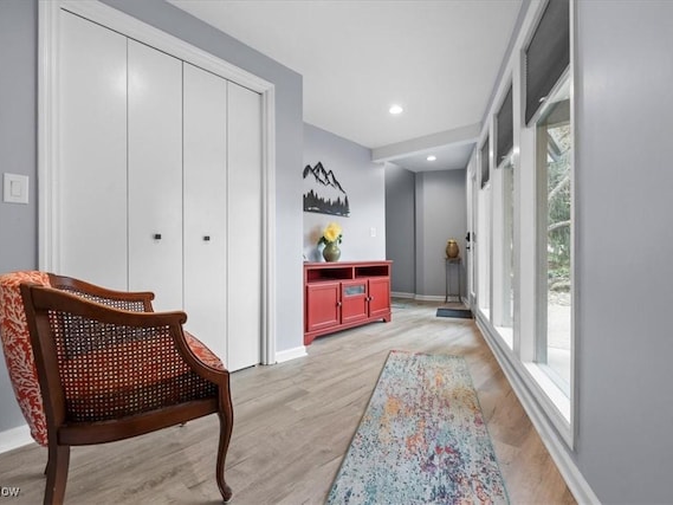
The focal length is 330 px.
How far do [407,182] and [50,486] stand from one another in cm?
616

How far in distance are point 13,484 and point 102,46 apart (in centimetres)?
198

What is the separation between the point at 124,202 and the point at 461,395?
86.1 inches

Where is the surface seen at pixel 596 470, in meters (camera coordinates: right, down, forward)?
(0.79, 0.66, 1.00)

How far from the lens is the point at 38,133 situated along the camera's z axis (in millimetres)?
1470

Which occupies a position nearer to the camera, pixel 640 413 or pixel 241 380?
pixel 640 413

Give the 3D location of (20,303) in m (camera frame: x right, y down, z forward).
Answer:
(-0.90, 0.15, 0.92)

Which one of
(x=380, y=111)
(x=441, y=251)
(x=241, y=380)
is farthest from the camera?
(x=441, y=251)

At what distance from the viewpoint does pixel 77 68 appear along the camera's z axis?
1.61 metres

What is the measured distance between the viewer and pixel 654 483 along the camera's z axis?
29.3 inches

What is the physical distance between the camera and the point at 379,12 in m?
2.01

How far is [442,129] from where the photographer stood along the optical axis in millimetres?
4018

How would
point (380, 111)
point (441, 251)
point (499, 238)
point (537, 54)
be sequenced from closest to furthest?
point (537, 54), point (499, 238), point (380, 111), point (441, 251)

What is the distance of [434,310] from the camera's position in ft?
15.9

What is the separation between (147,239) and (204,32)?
54.5 inches

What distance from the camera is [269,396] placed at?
191 cm

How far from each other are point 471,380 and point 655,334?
1553 millimetres

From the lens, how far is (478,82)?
9.44ft

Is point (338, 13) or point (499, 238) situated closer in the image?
point (338, 13)

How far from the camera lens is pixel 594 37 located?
3.37 feet

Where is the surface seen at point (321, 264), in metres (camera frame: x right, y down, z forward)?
(-0.15, 0.12, 3.19)

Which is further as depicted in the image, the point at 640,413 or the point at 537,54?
the point at 537,54

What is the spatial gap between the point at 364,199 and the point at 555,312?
316 centimetres
